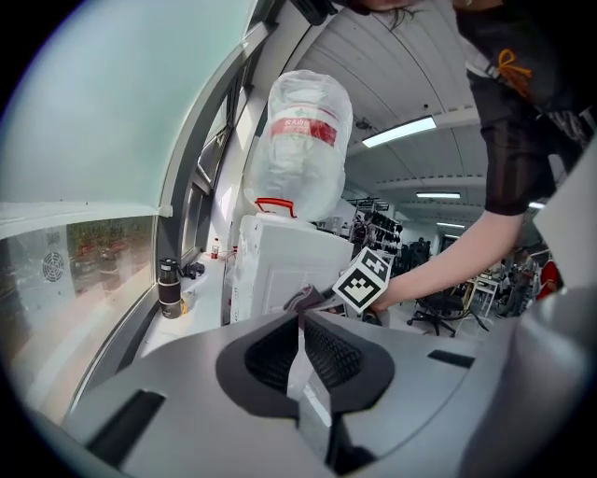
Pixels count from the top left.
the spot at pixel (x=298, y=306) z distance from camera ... 297 millimetres.
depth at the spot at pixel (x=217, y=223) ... 1423 millimetres.
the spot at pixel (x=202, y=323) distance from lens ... 478 millimetres.
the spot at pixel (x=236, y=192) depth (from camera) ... 1465 millimetres.
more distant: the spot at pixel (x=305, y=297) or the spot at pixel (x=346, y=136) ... The spot at pixel (x=346, y=136).
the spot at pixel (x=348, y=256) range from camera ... 390 millimetres.
